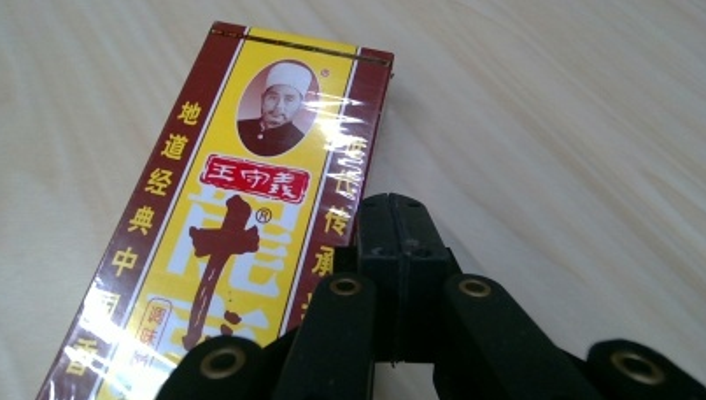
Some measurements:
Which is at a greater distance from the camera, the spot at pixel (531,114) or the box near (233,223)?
the spot at pixel (531,114)

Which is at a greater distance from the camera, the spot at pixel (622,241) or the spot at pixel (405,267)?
the spot at pixel (622,241)

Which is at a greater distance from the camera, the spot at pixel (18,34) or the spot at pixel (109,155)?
the spot at pixel (18,34)

